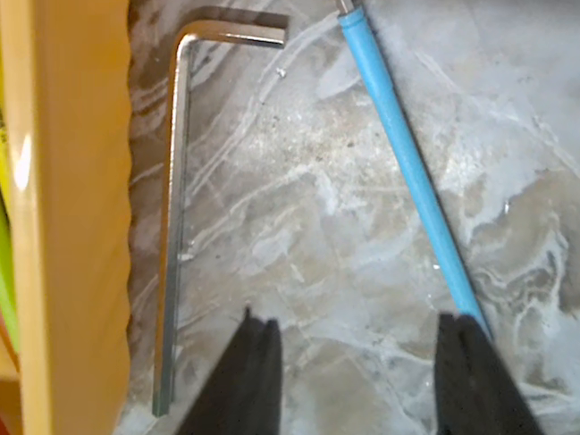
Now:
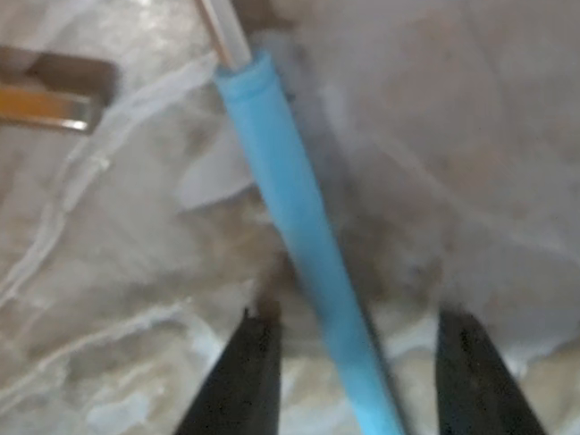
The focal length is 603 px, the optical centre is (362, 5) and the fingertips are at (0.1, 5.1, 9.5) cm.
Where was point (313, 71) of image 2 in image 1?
[386, 18]
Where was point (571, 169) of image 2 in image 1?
[516, 69]
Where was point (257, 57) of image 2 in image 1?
[357, 8]
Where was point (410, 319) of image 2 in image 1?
[441, 169]
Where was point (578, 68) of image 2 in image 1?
[512, 12]
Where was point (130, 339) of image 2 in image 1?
[284, 188]
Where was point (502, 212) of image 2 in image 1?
[484, 96]
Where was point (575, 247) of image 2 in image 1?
[525, 118]
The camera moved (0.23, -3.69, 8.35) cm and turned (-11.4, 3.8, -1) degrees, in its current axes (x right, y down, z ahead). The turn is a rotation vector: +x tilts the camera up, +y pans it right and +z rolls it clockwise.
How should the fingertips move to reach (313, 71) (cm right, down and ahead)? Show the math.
In image 1: (386, 18)
Lens distortion: small
Corrected for the turn = (386, 18) rotated by (11.4, -3.8, 1) degrees = (347, -103)
Parallax in y = -103 - 71 = -174 px
Pixels from centre = -103 - 5 = -108 px
Depth = (focal length · move down - pixels from centre · move ahead) / parallax = (603 · (-3.69) - (-108) · 8.35) / (-174) = (-2225.07 - (-901.8)) / (-174) = -1323.27 / (-174) = 7.6 cm
Right of the camera = (x - centre x) · depth / focal length = (313 - 362) · 7.6 / 603 = -0.6 cm
Down from the camera = (y - centre y) · depth / focal length = (71 - 5) · 7.6 / 603 = 0.8 cm
Offset = (right, down, depth) - fingertips = (-0.6, 0.8, 7.6) - (0.1, 5.1, 9.5) = (-0.7, -4.3, -1.9) cm
Is that point where the fingertips would close? no
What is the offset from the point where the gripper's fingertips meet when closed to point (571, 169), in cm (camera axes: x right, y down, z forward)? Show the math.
In image 1: (516, 69)
Lens distortion: small
Corrected for the turn = (516, 69) rotated by (11.4, -3.8, 1) degrees = (474, -49)
Parallax in y = -49 - 169 = -218 px
Pixels from centre = -49 - 5 = -54 px
Depth = (focal length · move down - pixels from centre · move ahead) / parallax = (603 · (-3.69) - (-54) · 8.35) / (-218) = (-2225.07 - (-450.9)) / (-218) = -1774.17 / (-218) = 8.1 cm
Right of the camera = (x - centre x) · depth / focal length = (571 - 362) · 8.1 / 603 = 2.8 cm
Down from the camera = (y - centre y) · depth / focal length = (169 - 5) · 8.1 / 603 = 2.2 cm
Offset = (right, down, depth) - fingertips = (2.8, 2.2, 8.1) - (0.1, 5.1, 9.5) = (2.7, -2.9, -1.4) cm
Is that point where the fingertips would close? no
